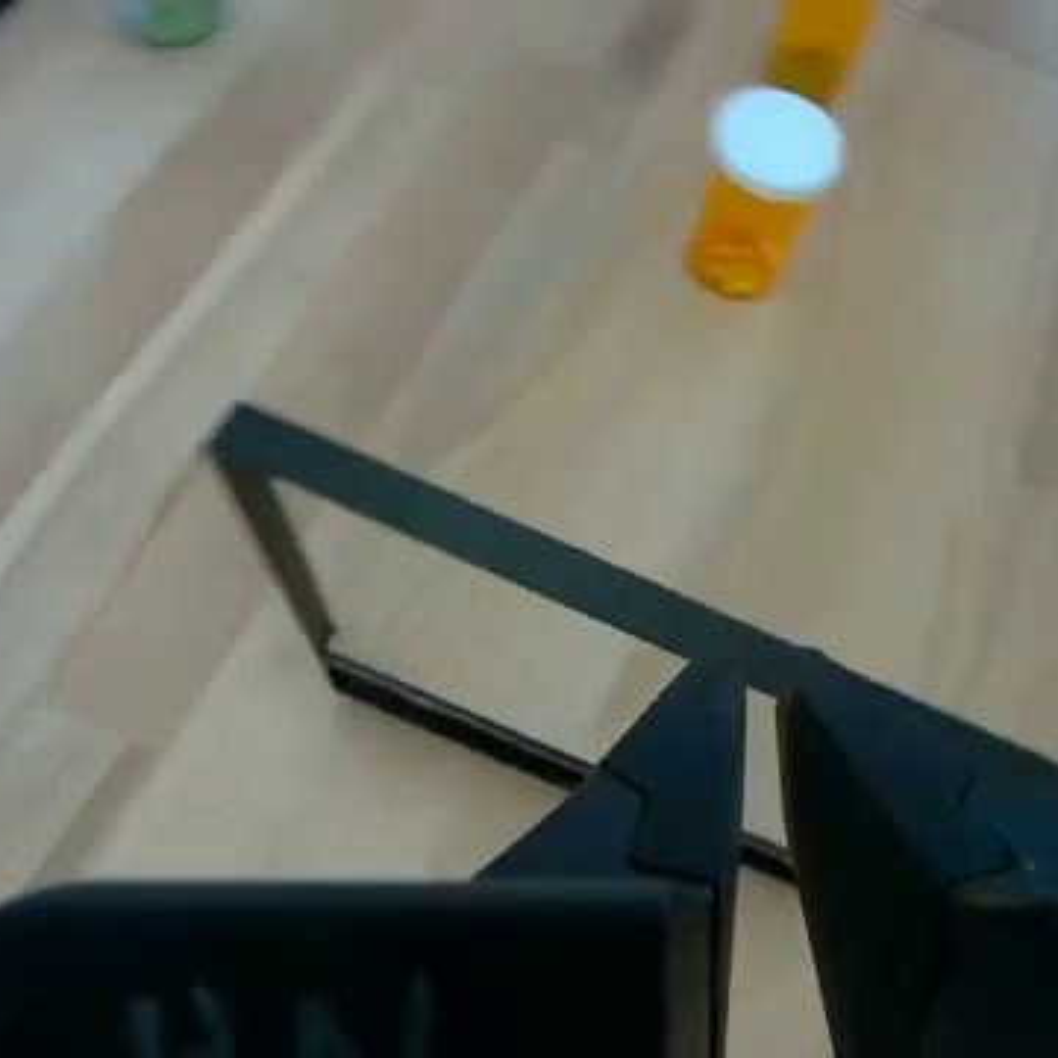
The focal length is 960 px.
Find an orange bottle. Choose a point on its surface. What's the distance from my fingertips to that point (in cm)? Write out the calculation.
Where the fingertips would meet: pixel (756, 704), depth ≈ 11.0 cm
Orange bottle: pixel (780, 148), depth ≈ 32.2 cm
Forward = object depth − fingertip depth = 32.2 − 11.0 = 21.2 cm
Right of the fingertips ≈ 2.8 cm
Down from the fingertips ≈ -15.1 cm
Straight-line distance = √(forward² + right² + down²) = √(21.2² + 2.8² + (-15.1)²) = 26.2 cm
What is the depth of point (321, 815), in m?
0.313
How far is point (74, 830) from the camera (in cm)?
29.6
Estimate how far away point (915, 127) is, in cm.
43.5
